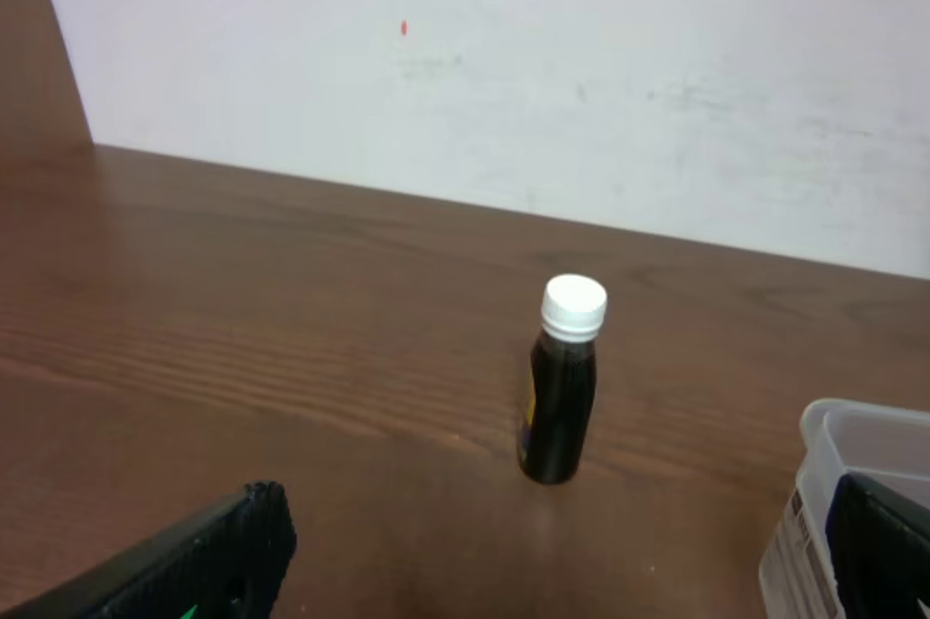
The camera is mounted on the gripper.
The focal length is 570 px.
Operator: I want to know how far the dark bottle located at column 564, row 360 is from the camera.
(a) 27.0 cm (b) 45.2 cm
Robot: a
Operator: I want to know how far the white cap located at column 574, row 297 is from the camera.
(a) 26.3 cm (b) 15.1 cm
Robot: a
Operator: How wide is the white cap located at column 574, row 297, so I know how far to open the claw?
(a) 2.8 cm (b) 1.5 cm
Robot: a
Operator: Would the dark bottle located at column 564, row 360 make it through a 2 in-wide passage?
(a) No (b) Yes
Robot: b
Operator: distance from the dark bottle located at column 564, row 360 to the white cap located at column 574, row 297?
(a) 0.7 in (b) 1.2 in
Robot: b
